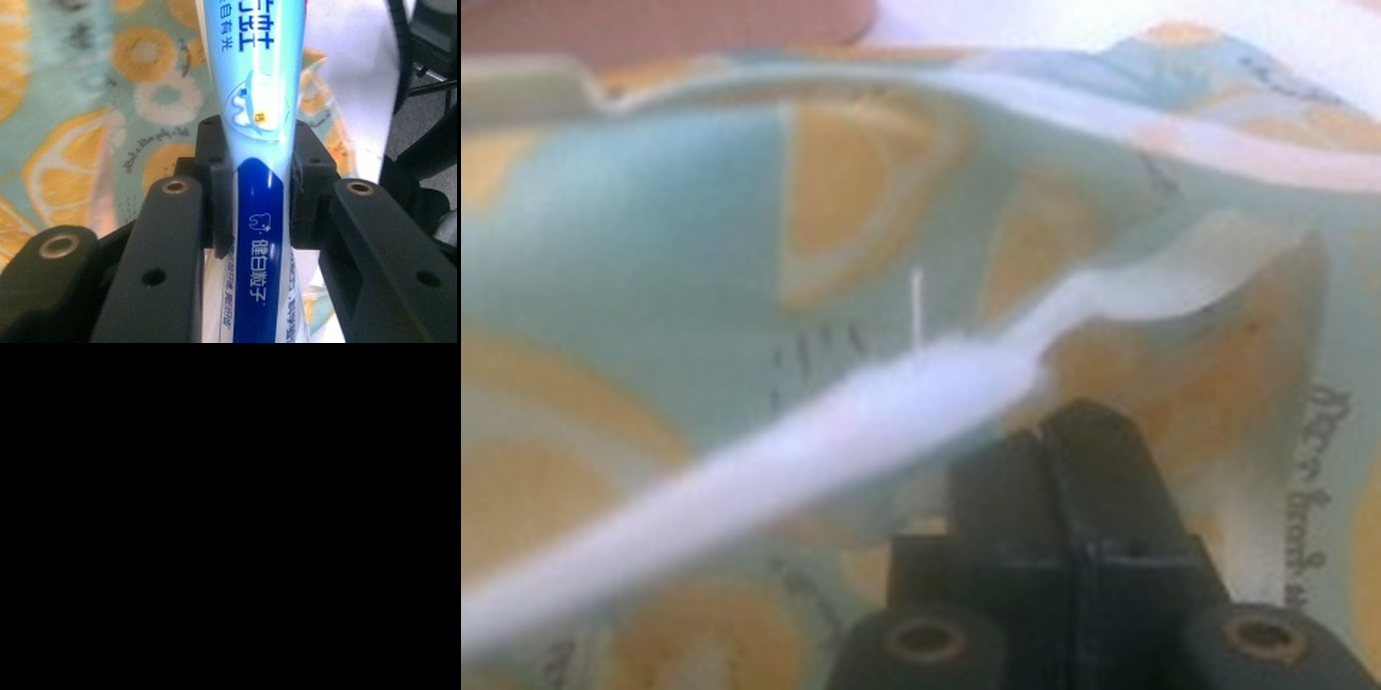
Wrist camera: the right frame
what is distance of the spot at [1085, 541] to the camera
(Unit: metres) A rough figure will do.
Roughly 0.08 metres from the viewpoint.

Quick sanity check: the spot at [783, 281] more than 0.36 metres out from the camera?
no

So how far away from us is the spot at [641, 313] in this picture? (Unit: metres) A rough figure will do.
About 0.15 metres from the camera.

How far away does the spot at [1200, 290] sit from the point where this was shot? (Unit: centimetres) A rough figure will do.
The depth is 14 centimetres.

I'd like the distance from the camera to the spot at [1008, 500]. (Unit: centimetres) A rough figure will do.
The depth is 9 centimetres.

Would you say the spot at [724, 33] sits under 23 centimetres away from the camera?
no

